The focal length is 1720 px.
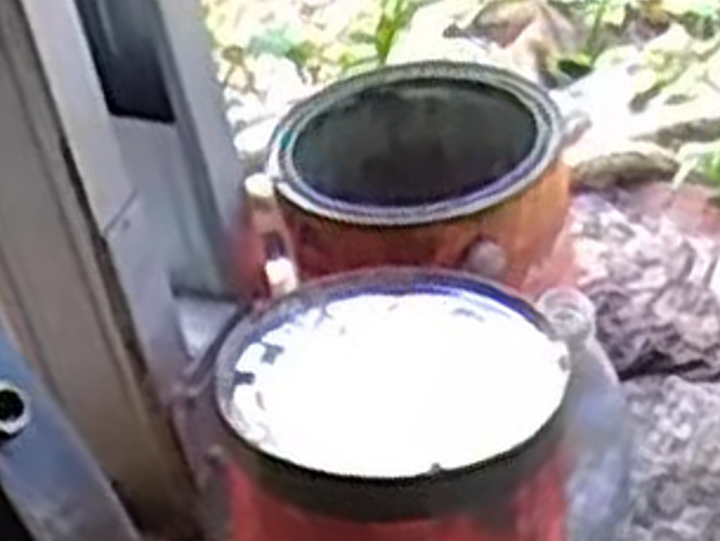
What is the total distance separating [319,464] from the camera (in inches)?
26.94

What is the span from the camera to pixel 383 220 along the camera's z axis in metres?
0.801

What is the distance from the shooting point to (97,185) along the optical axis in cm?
72.6

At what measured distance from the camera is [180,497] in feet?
2.820

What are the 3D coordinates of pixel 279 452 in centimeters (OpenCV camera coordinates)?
(-3.2, 7.3, 69.4)

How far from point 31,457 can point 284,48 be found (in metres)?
1.132

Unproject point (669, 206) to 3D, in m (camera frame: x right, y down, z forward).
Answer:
(0.189, -0.039, 1.042)

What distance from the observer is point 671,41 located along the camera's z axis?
142.0cm

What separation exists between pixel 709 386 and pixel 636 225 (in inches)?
5.96

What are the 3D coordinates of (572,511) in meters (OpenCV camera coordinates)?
(0.100, 0.113, 0.807)

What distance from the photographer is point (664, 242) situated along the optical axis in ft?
3.260

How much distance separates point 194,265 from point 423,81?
15.7cm

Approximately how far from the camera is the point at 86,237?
74.4 centimetres

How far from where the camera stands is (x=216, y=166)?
2.692 feet

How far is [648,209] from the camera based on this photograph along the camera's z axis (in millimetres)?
1042
